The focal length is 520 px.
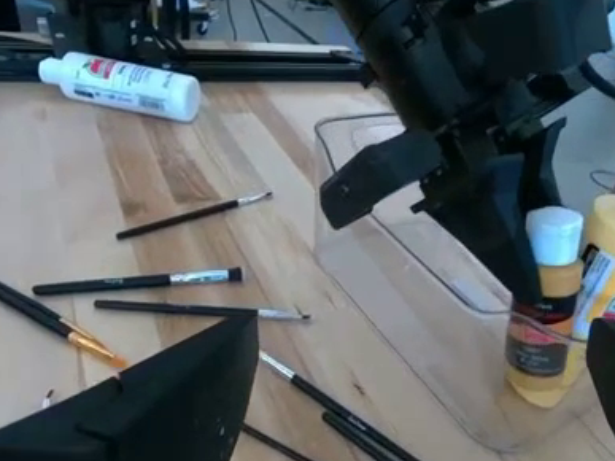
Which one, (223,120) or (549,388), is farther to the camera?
(223,120)

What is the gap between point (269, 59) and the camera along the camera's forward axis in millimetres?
789

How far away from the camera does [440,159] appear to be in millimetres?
240

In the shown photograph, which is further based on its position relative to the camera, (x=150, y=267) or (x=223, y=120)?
(x=223, y=120)

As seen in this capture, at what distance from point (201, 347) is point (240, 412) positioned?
0.019 metres

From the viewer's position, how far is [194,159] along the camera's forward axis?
536 millimetres

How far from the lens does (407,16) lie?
0.246 metres

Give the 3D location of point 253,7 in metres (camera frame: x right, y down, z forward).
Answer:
(-0.414, -1.783, 4.277)

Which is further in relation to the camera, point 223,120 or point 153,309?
point 223,120

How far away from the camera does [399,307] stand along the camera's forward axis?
38.5 centimetres

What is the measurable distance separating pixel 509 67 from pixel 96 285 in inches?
11.51

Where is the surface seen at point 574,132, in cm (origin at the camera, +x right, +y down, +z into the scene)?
(176.6, -65.2, 323.6)

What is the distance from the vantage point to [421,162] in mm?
213

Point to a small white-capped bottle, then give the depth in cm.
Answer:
(547,325), 25.4 cm

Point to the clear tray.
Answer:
(401, 237)

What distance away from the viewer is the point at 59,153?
1.685ft

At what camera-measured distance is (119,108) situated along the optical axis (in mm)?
607

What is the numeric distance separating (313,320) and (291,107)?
0.392 m

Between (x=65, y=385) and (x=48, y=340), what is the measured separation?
38 millimetres
